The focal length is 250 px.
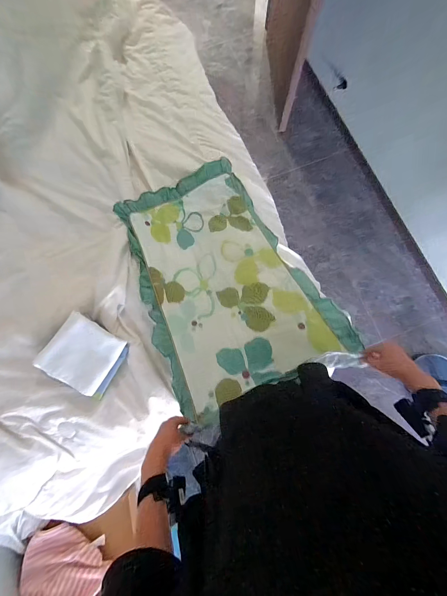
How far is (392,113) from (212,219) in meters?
1.12

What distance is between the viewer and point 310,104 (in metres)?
1.48

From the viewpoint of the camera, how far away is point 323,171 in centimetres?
152.2

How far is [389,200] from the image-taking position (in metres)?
1.39

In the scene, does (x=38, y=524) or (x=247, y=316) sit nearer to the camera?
(x=247, y=316)

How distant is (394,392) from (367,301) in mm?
998

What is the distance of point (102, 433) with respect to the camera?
723mm

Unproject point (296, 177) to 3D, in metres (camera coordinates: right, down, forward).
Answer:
(0.448, -0.738, 1.542)

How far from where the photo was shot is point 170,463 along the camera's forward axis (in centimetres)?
47.0

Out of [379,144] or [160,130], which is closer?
[160,130]

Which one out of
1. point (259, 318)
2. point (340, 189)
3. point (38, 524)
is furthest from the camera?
point (340, 189)

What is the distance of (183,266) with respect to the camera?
78.7 cm

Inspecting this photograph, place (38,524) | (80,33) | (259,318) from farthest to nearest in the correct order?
(80,33), (38,524), (259,318)

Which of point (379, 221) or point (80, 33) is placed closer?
point (80, 33)

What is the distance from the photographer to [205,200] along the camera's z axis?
0.86m

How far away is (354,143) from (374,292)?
0.87 metres

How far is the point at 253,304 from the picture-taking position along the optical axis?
0.69 metres

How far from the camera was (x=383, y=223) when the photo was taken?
136.5 centimetres

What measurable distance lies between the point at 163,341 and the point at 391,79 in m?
1.54

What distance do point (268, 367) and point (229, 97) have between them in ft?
6.35

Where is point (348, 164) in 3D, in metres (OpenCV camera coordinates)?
(0.736, -0.787, 1.486)

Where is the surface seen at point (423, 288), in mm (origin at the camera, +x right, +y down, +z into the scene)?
(1042, -48, 1311)

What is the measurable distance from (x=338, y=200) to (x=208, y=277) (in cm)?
108.7
